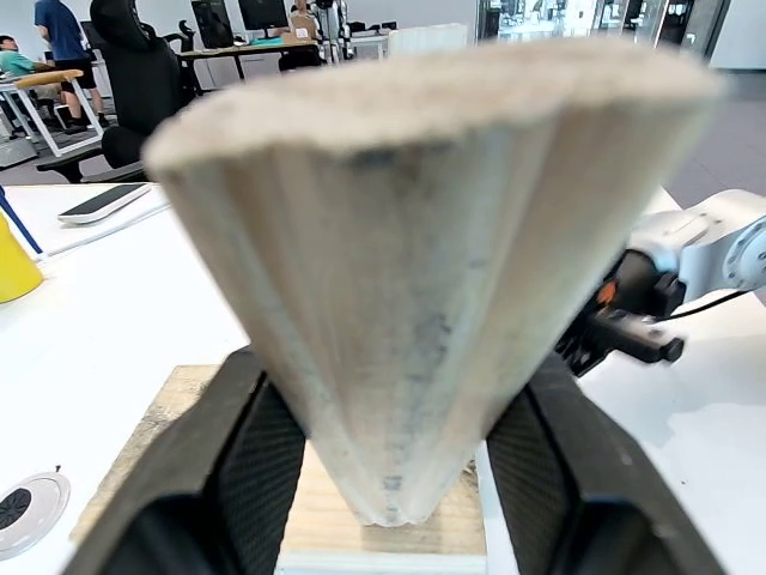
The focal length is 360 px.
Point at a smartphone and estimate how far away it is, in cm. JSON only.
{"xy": [115, 198], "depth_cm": 60.7}
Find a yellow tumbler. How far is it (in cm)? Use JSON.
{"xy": [19, 274], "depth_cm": 40.7}
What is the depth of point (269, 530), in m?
0.07
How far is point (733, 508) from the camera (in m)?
0.21
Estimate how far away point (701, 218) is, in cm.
24.5
